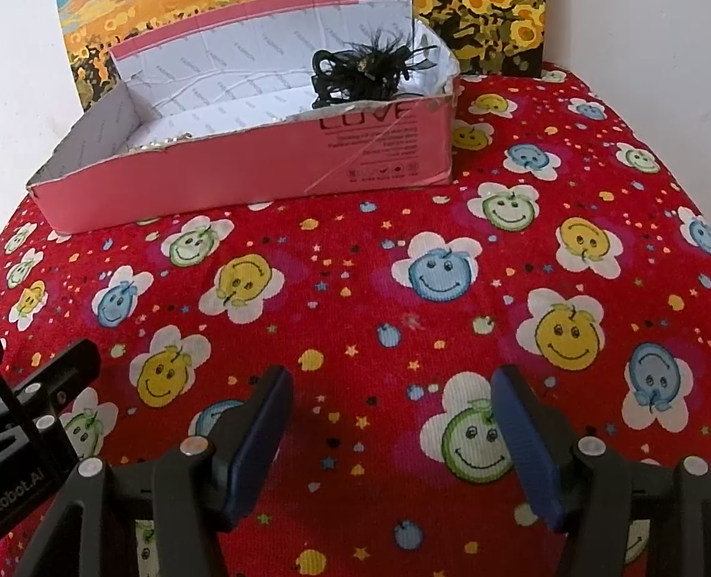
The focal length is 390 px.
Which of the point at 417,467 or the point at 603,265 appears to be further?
the point at 603,265

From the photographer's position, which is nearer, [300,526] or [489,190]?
[300,526]

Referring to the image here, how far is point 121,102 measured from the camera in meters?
0.282

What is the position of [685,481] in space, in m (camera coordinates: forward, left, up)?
(0.050, -0.067, -0.042)

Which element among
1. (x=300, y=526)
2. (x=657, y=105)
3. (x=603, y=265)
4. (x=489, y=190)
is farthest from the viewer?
(x=657, y=105)

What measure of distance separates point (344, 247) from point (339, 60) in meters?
0.146

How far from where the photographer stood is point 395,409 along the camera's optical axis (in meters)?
0.125

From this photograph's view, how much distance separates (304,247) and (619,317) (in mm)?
143

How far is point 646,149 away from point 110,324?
0.355 m

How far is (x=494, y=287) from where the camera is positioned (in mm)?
151

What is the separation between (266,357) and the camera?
0.472ft

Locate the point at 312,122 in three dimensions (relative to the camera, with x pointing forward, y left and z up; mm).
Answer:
(161, 21, 75)

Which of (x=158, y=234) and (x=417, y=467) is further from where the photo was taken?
(x=158, y=234)

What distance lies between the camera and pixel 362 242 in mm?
175

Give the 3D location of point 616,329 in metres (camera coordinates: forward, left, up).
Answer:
(0.128, -0.104, -0.018)

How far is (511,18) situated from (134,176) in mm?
320

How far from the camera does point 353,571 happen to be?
91 mm

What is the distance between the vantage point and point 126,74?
271 mm

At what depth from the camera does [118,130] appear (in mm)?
285

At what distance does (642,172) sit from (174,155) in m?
0.273

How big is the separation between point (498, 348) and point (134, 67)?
0.367 meters

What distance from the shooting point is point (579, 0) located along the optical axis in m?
0.259

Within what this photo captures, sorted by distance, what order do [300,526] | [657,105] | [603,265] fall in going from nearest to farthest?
[300,526] < [603,265] < [657,105]
